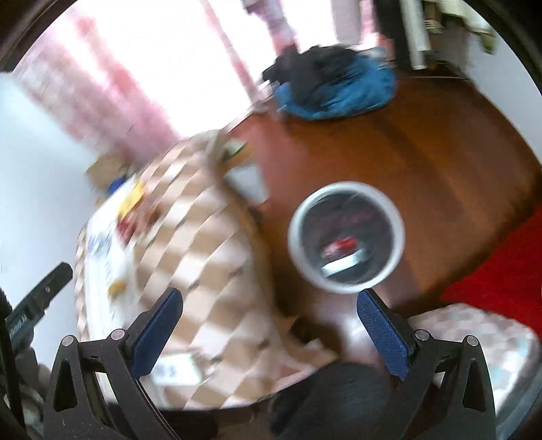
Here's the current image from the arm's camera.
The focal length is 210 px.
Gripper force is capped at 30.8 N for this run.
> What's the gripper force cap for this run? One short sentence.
The gripper force is capped at 30.8 N.
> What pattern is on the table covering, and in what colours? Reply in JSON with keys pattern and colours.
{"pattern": "checkered", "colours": ["tan", "white"]}
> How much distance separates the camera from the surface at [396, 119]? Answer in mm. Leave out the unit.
786
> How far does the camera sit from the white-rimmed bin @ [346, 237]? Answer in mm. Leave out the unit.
600
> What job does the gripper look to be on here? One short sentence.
It looks like it's clearing items off the table into the bin.
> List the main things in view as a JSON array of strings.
["gripper fingers", "round bin", "checkered table covering", "wooden floor", "pink curtain", "blue and black bundle", "red fabric"]
